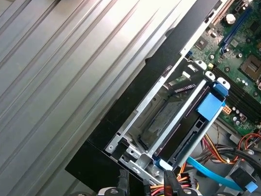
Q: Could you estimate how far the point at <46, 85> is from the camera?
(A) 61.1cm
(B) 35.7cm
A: (B)
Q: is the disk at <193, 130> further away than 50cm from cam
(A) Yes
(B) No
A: (B)
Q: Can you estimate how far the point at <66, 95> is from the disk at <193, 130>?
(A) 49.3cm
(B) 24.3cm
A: (B)
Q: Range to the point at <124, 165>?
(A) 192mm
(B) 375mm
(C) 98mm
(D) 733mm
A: (A)
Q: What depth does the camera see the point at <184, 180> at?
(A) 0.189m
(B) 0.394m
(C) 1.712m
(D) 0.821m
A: (A)
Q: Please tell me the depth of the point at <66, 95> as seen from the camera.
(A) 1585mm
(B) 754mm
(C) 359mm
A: (C)
